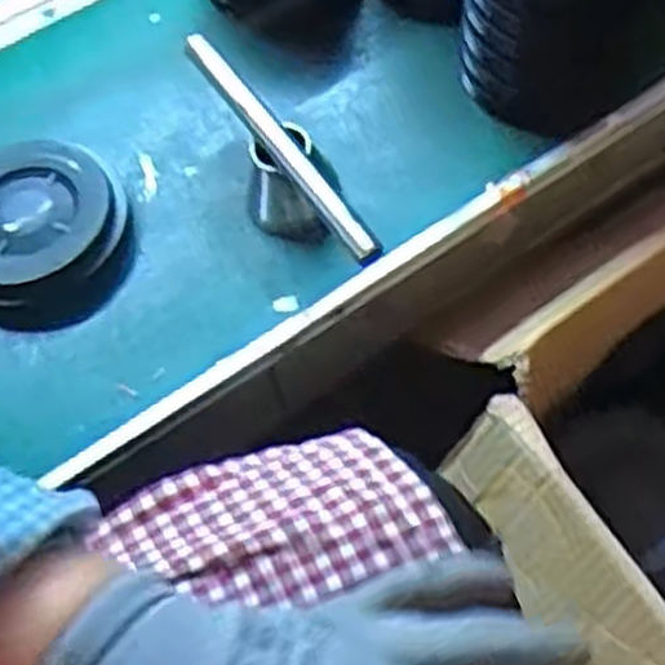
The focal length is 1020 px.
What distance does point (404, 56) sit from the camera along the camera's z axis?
0.726 m

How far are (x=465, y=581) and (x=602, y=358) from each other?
1.364ft

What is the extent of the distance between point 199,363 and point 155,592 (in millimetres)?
278

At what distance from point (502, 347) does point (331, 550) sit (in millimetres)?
248

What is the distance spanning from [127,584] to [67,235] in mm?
344

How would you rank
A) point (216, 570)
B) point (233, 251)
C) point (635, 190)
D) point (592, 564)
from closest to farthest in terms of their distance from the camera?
1. point (216, 570)
2. point (592, 564)
3. point (233, 251)
4. point (635, 190)

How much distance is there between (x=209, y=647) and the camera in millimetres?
329

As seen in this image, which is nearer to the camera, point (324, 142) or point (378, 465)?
point (378, 465)

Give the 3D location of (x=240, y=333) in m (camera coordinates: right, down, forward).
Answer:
(-0.054, 0.000, 0.614)

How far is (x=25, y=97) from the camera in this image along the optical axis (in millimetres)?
729

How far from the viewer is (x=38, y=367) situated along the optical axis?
63.7cm

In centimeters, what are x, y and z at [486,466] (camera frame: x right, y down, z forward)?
(9.6, 8.3, 63.5)

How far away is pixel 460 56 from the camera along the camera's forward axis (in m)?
0.725

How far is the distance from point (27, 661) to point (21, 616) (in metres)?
0.013

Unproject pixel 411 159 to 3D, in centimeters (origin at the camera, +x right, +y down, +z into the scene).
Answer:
(5.4, -11.9, 69.0)

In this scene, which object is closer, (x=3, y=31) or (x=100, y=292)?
(x=100, y=292)

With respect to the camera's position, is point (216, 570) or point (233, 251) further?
point (233, 251)

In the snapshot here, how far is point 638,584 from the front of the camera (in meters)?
0.567

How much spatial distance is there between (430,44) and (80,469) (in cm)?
37.9

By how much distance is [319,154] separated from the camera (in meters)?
0.664

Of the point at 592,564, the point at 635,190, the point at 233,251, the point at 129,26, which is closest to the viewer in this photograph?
the point at 592,564

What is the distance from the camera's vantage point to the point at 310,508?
1.508ft

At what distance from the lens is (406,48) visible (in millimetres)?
730
